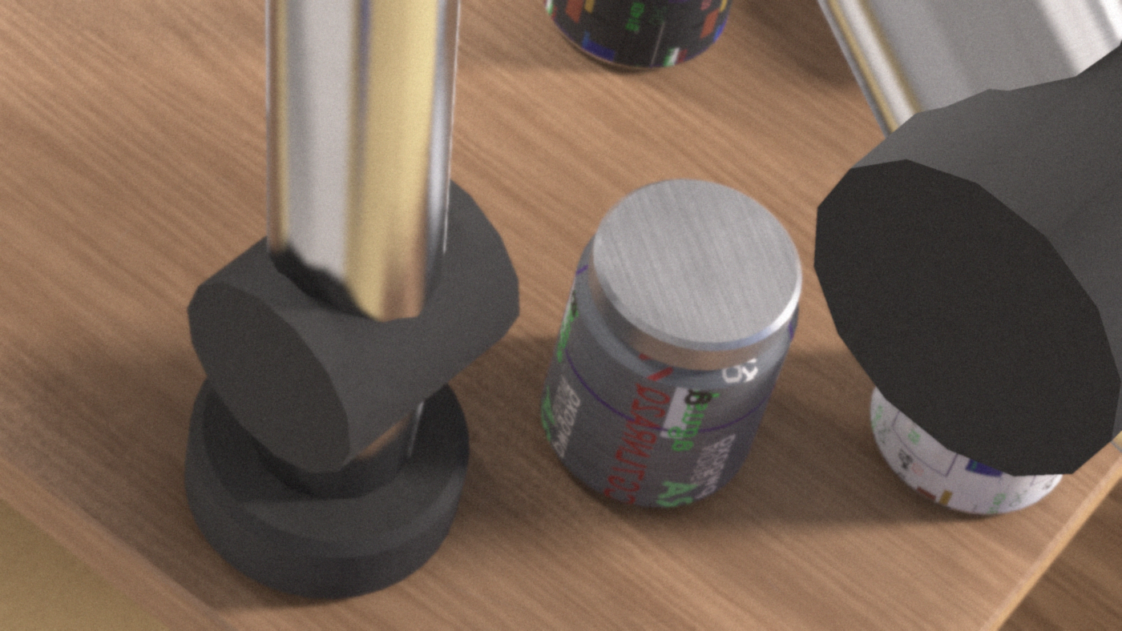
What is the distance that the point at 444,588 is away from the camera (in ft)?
3.549

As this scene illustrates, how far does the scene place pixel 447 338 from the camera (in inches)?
39.15

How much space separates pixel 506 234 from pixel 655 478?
5.06 inches

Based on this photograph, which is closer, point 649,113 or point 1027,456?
point 1027,456

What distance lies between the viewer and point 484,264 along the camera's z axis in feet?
3.282

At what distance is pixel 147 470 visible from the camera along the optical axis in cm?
108.9

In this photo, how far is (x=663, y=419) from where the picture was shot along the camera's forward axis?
3.488 feet

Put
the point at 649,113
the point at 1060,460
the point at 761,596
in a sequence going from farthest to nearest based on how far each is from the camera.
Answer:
the point at 649,113
the point at 761,596
the point at 1060,460

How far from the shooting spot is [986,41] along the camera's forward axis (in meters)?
0.600

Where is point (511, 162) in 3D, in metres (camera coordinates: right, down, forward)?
(-0.018, -0.057, 1.192)

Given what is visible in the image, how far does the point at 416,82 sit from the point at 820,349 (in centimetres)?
30.5

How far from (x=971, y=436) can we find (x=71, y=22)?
0.645 m

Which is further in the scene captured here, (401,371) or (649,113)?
(649,113)

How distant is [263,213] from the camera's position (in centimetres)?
116.0

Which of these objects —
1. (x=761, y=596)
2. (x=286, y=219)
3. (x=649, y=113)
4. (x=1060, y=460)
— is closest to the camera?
(x=1060, y=460)

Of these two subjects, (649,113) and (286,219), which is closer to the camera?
(286,219)

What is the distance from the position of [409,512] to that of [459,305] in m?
0.093

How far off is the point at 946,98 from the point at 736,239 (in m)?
0.457

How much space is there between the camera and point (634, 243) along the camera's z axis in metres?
1.053

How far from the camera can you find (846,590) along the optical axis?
110.7 cm

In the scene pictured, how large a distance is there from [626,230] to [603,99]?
6.69 inches

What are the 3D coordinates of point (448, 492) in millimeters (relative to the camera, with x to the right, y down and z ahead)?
(-37, 59, 1064)

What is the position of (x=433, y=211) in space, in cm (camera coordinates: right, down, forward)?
(-3.8, -3.1, 95.5)
